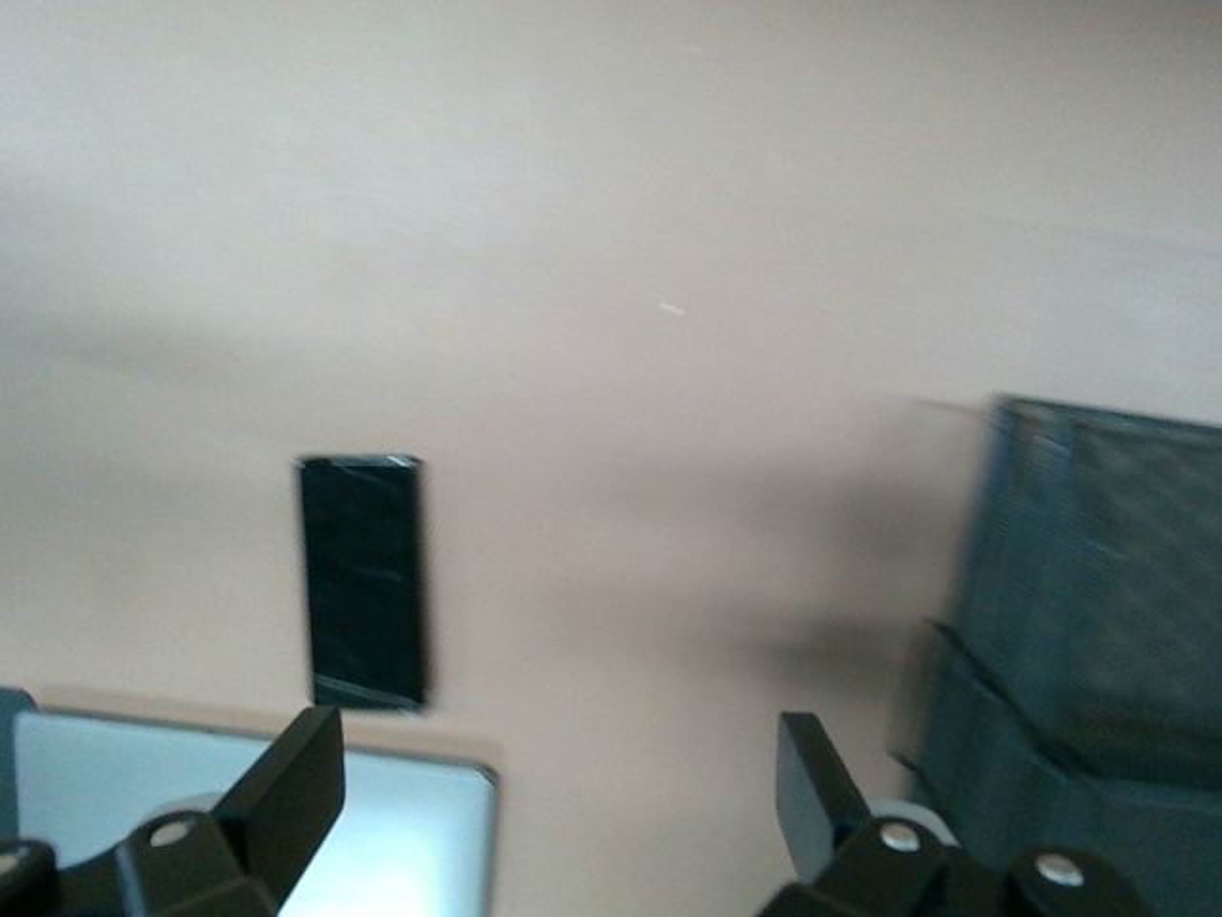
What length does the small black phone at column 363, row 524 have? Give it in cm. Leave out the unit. 15.8
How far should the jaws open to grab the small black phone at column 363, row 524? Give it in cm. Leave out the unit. 7.3
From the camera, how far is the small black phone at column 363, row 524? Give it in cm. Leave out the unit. 43.5
